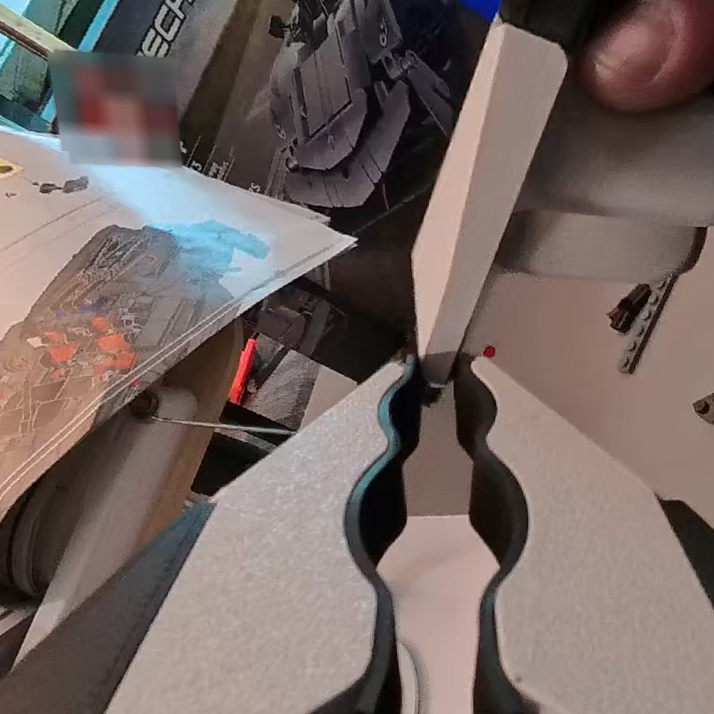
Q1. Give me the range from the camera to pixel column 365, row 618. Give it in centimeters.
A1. approx. 7.5 centimeters

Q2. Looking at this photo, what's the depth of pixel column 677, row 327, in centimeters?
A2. approx. 30.2 centimeters

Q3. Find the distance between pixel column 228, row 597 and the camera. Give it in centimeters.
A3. approx. 8.0 centimeters

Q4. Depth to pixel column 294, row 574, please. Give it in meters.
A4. approx. 0.082 meters

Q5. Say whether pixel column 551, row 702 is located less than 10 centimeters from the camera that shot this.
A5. yes

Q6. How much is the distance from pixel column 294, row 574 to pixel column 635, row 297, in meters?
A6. approx. 0.288 meters

